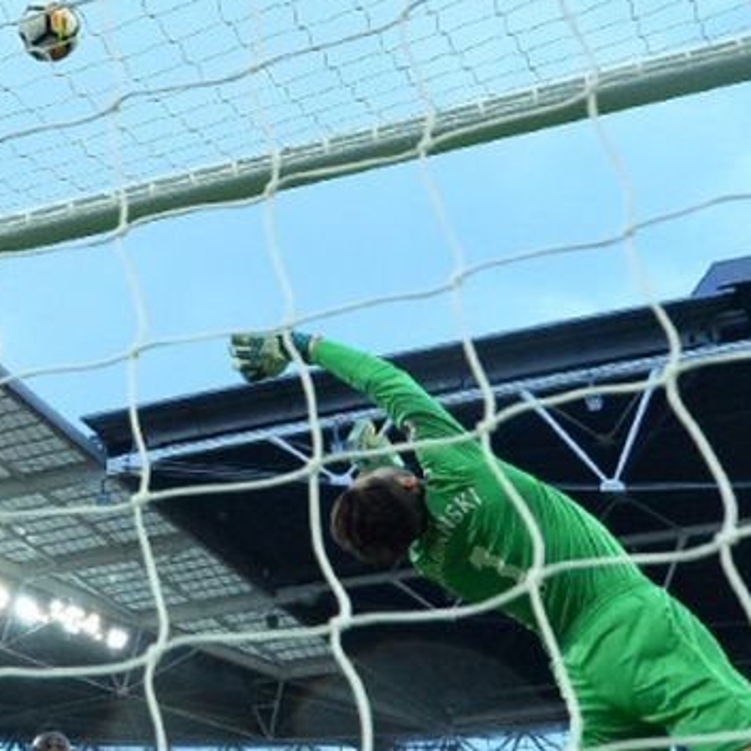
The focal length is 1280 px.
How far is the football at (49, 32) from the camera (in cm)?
396.7
